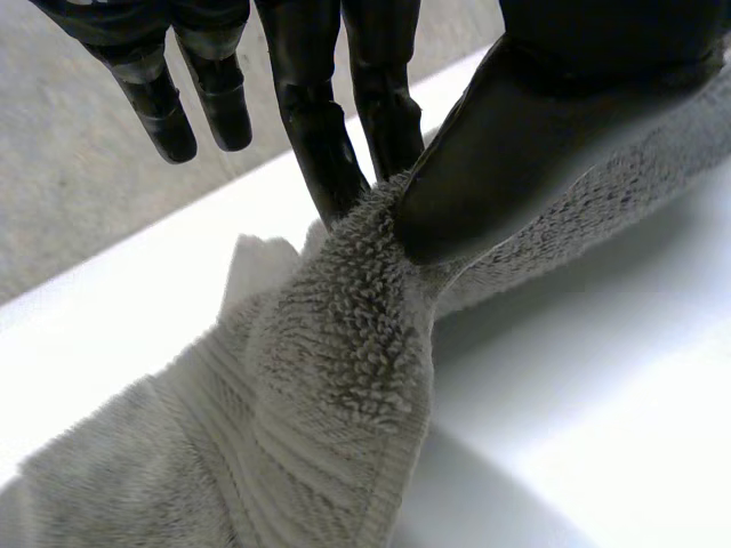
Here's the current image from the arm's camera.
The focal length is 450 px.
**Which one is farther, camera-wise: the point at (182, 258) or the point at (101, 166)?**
The point at (101, 166).

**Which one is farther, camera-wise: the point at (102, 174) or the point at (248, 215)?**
The point at (102, 174).

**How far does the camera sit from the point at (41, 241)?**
Roughly 58.3cm.

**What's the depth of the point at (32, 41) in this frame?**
Roughly 53.1cm.

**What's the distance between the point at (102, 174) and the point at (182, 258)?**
Roughly 24.1cm.

